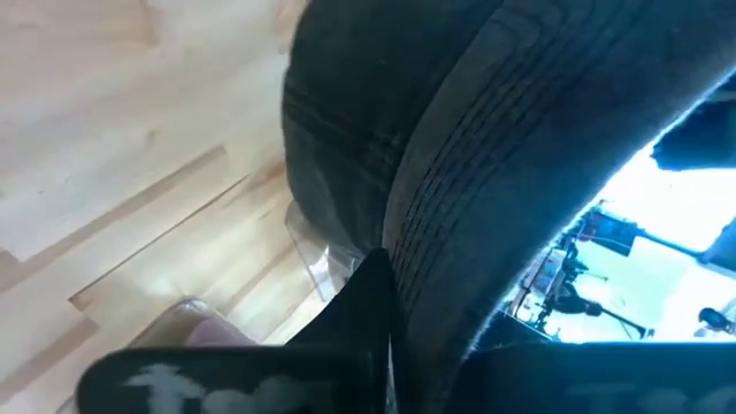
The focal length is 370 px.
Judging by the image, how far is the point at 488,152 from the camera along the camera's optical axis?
7.8cm

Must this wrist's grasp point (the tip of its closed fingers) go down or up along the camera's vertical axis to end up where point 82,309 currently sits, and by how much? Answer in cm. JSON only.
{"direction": "down", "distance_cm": 5.8}

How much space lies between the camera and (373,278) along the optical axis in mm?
82

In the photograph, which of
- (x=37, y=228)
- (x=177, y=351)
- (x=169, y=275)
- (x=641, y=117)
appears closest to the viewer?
(x=177, y=351)

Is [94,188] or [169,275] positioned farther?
[169,275]

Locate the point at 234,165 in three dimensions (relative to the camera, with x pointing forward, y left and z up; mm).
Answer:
(333, 119, 39)

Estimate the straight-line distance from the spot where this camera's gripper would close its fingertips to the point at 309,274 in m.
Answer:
0.407

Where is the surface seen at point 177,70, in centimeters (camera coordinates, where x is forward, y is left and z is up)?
(26.2, 13.4, 9.7)

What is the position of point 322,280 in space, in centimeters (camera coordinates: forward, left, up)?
(52.5, 6.2, -10.1)

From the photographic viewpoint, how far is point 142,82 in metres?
0.248

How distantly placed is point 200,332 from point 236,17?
0.285m

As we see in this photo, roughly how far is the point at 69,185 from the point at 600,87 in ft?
0.951

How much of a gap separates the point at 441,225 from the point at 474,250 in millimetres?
11

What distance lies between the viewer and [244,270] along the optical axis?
0.399 meters

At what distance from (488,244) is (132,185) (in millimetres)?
278

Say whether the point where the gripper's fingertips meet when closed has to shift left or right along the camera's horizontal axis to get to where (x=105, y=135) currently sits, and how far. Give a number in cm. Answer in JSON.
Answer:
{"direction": "left", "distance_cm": 18.2}

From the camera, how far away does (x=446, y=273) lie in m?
0.077

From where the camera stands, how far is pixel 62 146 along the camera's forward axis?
0.745ft

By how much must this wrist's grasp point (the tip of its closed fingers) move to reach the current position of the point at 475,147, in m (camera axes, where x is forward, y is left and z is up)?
(-0.028, -0.013, 0.032)

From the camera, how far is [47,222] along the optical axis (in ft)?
0.775

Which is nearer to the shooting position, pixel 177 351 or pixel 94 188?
pixel 177 351

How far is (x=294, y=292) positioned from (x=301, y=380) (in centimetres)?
47.2

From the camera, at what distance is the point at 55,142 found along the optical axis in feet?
0.733

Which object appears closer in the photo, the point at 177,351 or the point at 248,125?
the point at 177,351

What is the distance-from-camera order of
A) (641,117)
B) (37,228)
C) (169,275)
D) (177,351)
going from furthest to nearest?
(169,275)
(37,228)
(641,117)
(177,351)

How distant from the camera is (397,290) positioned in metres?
0.086

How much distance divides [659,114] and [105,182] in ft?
0.982
